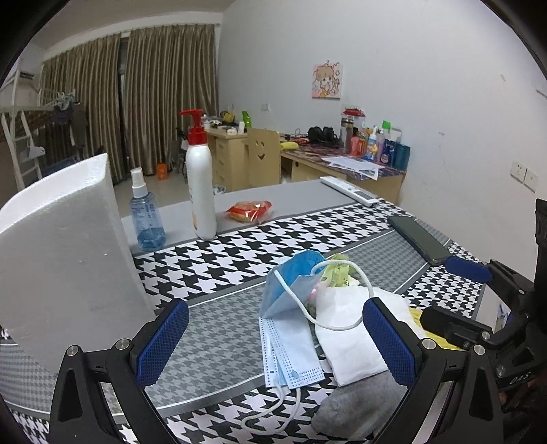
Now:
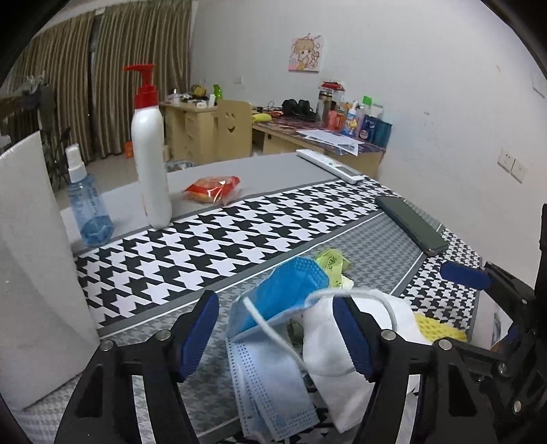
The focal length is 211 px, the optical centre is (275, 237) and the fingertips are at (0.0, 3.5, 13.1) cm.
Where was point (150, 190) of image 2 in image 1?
[201, 209]
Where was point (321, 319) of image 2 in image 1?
[329, 304]
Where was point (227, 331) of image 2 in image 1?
[260, 312]
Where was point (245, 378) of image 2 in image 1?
[271, 343]
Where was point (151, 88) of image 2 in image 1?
[202, 129]
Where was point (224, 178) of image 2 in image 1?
[259, 202]
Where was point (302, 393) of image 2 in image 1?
[313, 356]
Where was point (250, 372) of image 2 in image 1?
[275, 339]
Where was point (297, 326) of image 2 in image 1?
[312, 310]
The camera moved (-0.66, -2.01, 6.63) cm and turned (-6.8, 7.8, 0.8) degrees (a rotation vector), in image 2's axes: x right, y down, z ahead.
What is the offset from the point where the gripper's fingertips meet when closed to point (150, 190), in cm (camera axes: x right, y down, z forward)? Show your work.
Same point in image 1: (201, 209)
Lens distortion: too large to triangulate
Depth ≈ 20.1 cm
Right of the camera ≈ -13.9 cm
Down from the camera ≈ -5.3 cm
From the fingertips = (right, down, depth) - fingertips = (-13.9, -5.3, 20.1) - (0.0, 3.5, 13.1) = (-13.9, -8.8, 7.0) cm
Would closing now pinch that exact spot? no
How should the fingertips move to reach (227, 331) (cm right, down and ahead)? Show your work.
Same point in image 1: (260, 312)
Lens distortion: too large to triangulate
Depth ≈ 14.7 cm
Right of the camera ≈ -3.7 cm
Down from the camera ≈ 7.2 cm
From the fingertips = (right, down, depth) - fingertips = (-3.7, 7.2, 14.7) - (0.0, 3.5, 13.1) = (-3.7, 3.7, 1.6) cm
Would closing now pinch that exact spot? no
